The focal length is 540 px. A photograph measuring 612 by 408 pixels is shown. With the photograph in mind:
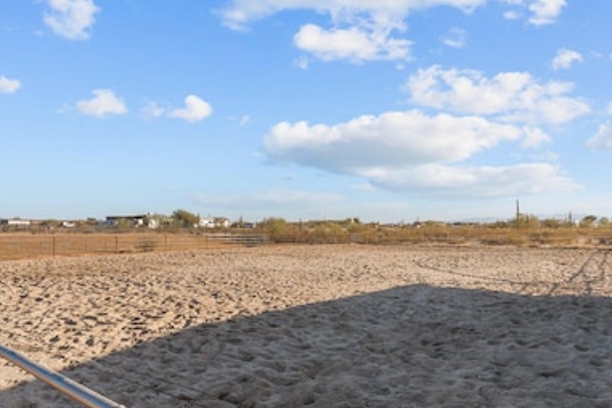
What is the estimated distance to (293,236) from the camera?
42.4m

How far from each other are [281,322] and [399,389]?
137 inches

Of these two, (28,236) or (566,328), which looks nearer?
(566,328)

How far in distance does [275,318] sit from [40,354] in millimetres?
3492

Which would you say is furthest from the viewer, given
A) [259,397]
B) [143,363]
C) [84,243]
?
[84,243]

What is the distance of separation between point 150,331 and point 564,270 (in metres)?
14.2

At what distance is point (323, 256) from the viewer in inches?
979

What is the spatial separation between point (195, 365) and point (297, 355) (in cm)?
127

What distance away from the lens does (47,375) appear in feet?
5.34

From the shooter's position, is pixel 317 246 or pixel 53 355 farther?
pixel 317 246

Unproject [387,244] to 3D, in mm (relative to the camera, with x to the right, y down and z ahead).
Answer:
(5681, 2914, 37229)

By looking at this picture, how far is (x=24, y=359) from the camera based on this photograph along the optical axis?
181 cm

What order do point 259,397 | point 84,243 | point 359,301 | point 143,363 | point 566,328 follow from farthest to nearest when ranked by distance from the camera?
point 84,243 → point 359,301 → point 566,328 → point 143,363 → point 259,397

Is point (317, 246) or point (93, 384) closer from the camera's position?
point (93, 384)

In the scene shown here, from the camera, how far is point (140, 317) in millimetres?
8880

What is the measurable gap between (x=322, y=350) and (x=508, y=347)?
244 centimetres

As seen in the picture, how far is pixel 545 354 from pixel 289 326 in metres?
3.65

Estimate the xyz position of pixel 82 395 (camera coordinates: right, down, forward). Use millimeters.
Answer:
(-602, 521, 1446)

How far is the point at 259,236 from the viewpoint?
38.6m

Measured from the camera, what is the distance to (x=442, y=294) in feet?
38.3

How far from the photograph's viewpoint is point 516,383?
5470 millimetres

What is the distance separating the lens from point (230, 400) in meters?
5.16

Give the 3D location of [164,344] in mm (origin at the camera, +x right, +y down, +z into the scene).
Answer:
(-1890, 1898, 7196)
